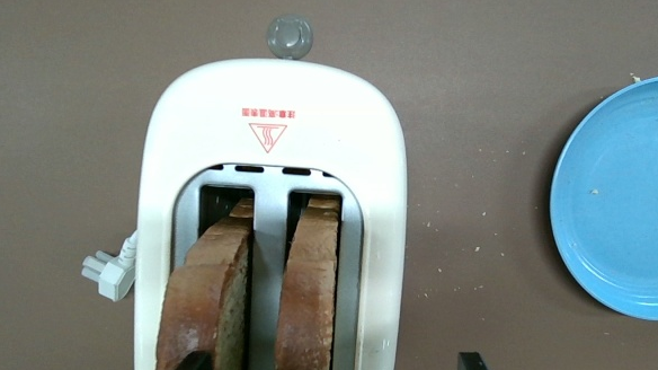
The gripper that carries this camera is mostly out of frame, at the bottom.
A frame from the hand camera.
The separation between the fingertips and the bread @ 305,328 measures 3 cm.
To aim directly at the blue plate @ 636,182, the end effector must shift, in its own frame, up.
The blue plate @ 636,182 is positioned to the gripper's right.
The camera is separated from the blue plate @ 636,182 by 37 cm.
